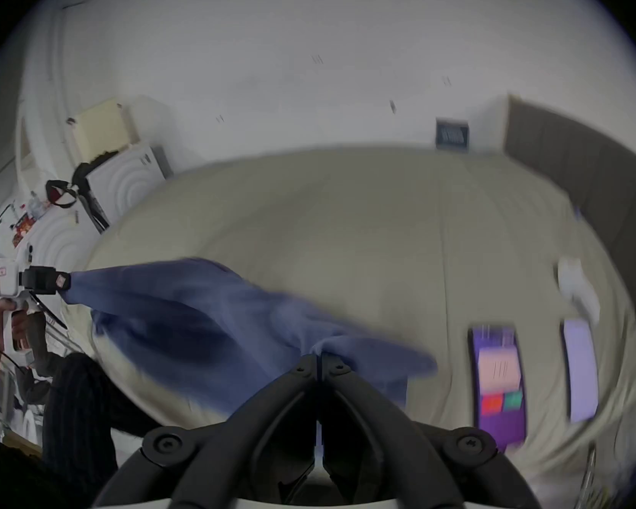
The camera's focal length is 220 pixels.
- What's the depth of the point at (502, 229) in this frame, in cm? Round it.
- 35 cm from the camera.
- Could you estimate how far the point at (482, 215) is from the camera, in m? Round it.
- 0.39 m.
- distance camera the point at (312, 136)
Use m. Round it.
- Somewhere near 1.07 m.
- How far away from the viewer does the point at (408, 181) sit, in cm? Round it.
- Somewhere near 56 cm.
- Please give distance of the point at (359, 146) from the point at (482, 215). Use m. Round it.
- 0.76 m
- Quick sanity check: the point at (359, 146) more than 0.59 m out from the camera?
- yes
